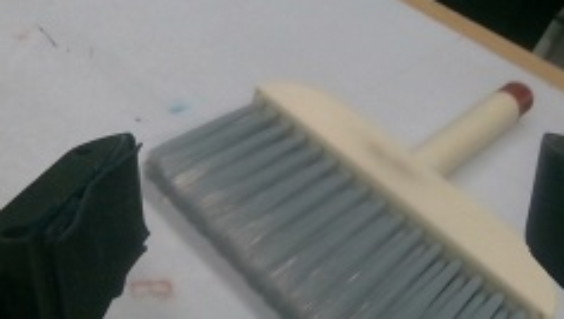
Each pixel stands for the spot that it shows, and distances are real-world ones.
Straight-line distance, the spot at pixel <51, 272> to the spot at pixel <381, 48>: 13 inches.
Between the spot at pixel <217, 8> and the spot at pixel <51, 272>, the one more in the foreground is the spot at pixel <51, 272>.
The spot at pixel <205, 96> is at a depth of 11 inches.
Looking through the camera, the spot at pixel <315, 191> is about 8 inches away.
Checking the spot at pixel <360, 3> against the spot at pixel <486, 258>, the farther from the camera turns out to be the spot at pixel <360, 3>.
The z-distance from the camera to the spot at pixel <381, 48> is 15 inches.
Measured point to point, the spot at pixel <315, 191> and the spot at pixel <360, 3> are 10 inches apart.
